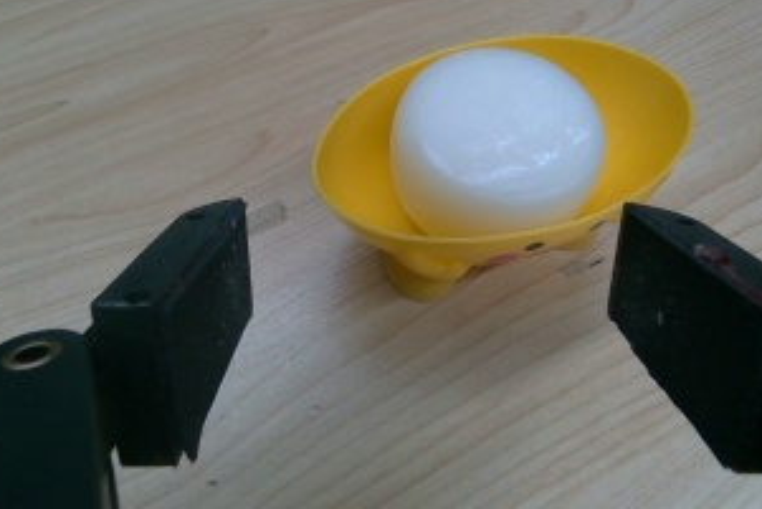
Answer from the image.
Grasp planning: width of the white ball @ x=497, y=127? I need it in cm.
I'd put it at 6.3 cm.
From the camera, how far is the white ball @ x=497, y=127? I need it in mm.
It's about 160 mm away.
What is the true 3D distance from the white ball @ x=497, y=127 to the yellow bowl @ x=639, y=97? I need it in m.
My estimate is 0.067 m.
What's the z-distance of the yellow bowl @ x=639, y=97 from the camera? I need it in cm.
Roughly 19.2 cm from the viewpoint.
